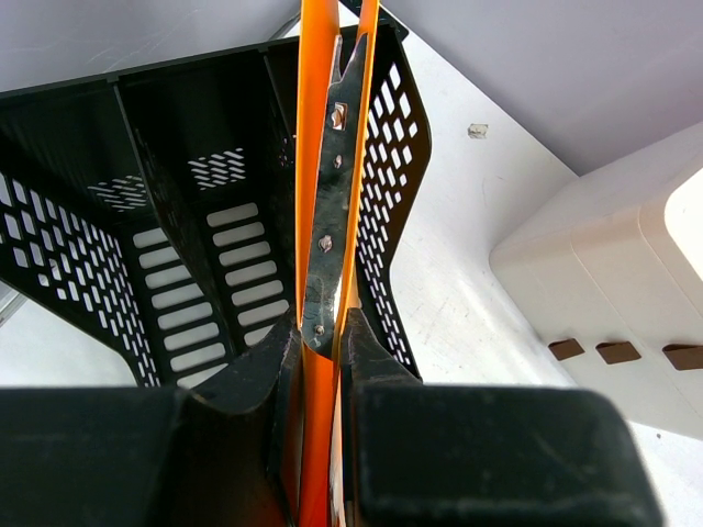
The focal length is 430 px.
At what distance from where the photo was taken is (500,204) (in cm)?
56.3

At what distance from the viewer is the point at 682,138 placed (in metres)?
0.406

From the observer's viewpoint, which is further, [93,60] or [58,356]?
[58,356]

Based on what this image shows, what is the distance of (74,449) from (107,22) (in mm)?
399

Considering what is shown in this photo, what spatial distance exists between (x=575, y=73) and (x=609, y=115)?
68 millimetres

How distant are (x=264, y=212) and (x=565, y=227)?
0.322m

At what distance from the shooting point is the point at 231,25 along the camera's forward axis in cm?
47.5

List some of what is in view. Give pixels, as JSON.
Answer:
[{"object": "black mesh file rack", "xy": [166, 221]}, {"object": "folder", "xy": [316, 133]}]

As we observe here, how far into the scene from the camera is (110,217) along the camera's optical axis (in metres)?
0.432

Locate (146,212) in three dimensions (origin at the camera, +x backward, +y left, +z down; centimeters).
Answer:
(-45.7, 20.9, -5.9)

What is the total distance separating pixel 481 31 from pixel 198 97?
391 mm

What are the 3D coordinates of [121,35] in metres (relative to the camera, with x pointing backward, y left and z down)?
(-0.354, 0.184, -0.193)

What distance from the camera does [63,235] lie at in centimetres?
31.6

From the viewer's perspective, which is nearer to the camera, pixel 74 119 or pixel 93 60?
pixel 74 119

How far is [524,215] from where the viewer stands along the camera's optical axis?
0.567 metres

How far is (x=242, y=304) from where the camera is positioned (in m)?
0.488

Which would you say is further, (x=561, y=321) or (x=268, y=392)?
(x=561, y=321)

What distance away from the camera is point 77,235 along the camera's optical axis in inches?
13.56
